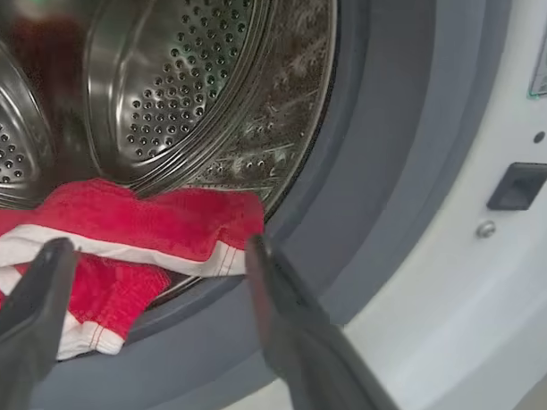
I want the one farther from the camera, pixel column 509, row 305 or pixel column 334, row 298.
1: pixel column 509, row 305
2: pixel column 334, row 298
Answer: 1: pixel column 509, row 305
How far apart are pixel column 486, row 108 and the clothes @ column 122, row 221 in real space, point to point?
1: 175 millimetres
2: 111 millimetres
Answer: 1: 175 millimetres
Which has the larger depth value, pixel column 515, row 87 or pixel column 231, row 280?
1: pixel column 515, row 87
2: pixel column 231, row 280
Answer: 2: pixel column 231, row 280
Find the depth of the clothes @ column 122, row 221.
1: 517 millimetres
2: 238 millimetres
Answer: 2: 238 millimetres
What depth would a depth sensor at the camera report for pixel column 158, row 232?
1: 35 millimetres
2: 242 millimetres
3: 127 millimetres
4: 67 millimetres
Answer: 2: 242 millimetres
Say which is nearer to the lens: pixel column 486, row 108 or pixel column 189, row 397.
1: pixel column 486, row 108
2: pixel column 189, row 397
Answer: 1: pixel column 486, row 108
